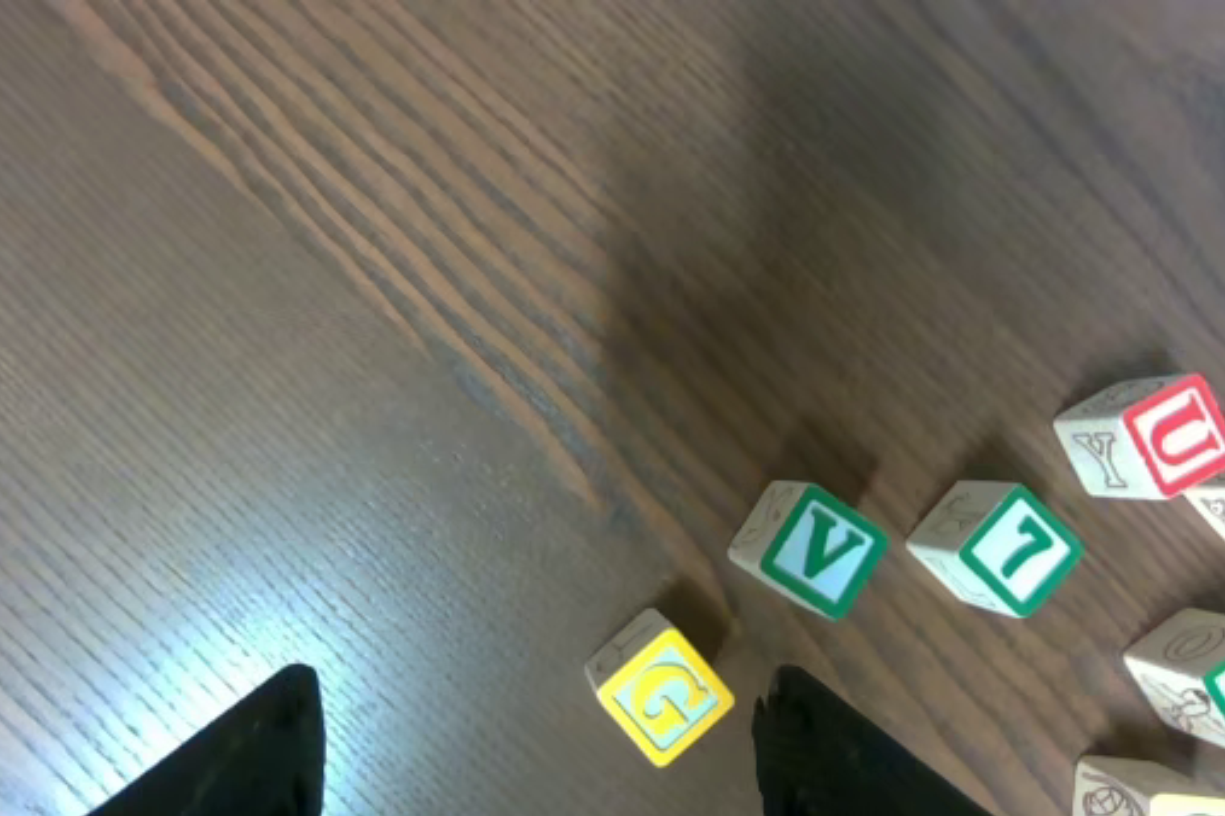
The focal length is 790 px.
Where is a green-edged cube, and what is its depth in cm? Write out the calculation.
Location: (805, 546)
Endpoints: (755, 511), (864, 582)
Size in the image = sqrt((864 - 755)^2 + (582 - 511)^2) = 130 px
True size ≈ 3.8 cm
Distance = focal length * true size / size in the image = 790 * 3.8 / 130 = 23.1 cm
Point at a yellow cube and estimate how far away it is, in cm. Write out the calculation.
Location: (665, 698)
Endpoints: (615, 640), (700, 736)
Size in the image = sqrt((700 - 615)^2 + (736 - 640)^2) = 128 px
True size ≈ 3.6 cm
Distance = focal length * true size / size in the image = 790 * 3.6 / 128 = 22.2 cm
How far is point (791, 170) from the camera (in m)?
0.263
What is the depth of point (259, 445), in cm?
24.9
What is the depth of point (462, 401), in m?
0.253
